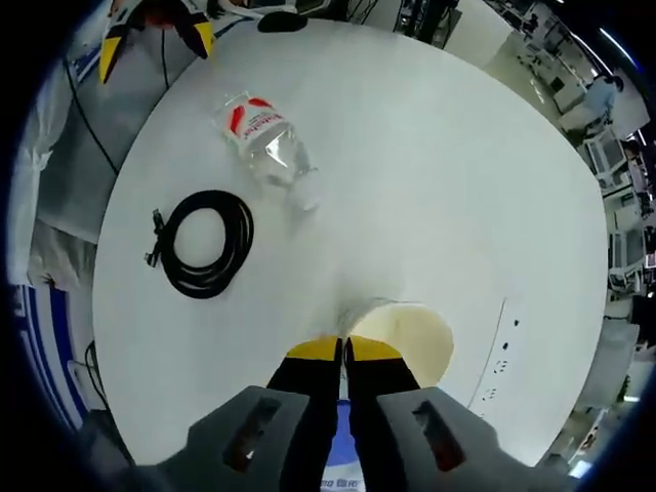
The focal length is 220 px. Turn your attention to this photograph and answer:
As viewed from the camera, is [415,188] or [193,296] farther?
[415,188]

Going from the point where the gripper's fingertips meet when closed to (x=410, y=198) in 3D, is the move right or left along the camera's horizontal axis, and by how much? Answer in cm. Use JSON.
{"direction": "right", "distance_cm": 6.1}

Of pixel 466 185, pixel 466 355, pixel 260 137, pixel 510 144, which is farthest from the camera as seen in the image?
pixel 510 144

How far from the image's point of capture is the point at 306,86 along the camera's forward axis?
0.228 m

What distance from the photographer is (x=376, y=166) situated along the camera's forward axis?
8.42 inches

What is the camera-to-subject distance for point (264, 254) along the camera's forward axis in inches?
7.50

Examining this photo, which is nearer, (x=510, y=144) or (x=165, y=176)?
(x=165, y=176)

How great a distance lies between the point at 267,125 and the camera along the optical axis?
0.153m

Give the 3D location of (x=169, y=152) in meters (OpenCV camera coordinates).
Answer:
(-0.220, -0.112, 0.199)

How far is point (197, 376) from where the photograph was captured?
0.527 feet

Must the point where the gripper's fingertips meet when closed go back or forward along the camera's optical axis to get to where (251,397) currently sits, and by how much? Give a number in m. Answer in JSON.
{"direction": "back", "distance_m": 0.076}

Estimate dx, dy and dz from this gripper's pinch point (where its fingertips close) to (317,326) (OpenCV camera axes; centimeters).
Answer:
(-3.1, 2.4, 5.6)

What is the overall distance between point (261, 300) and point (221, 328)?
0.053m

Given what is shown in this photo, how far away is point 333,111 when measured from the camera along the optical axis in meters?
0.223

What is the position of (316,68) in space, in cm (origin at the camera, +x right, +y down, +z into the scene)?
(-3.3, -24.3, 23.6)

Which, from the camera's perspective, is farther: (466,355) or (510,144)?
(510,144)

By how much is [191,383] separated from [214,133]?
0.295 meters

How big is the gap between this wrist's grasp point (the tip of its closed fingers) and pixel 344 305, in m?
0.061

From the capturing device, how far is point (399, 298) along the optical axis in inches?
7.59

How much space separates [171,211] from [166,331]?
0.444ft

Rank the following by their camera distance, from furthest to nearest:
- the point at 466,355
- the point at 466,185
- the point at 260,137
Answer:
the point at 466,185 > the point at 466,355 > the point at 260,137

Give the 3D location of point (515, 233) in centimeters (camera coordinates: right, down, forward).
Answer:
(23.1, -0.7, 21.6)

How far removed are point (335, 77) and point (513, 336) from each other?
0.420 metres

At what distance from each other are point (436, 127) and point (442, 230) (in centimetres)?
13.7

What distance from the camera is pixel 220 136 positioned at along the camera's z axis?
0.680 feet

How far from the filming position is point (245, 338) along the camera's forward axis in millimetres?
175

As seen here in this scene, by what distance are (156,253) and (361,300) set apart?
8.54 inches
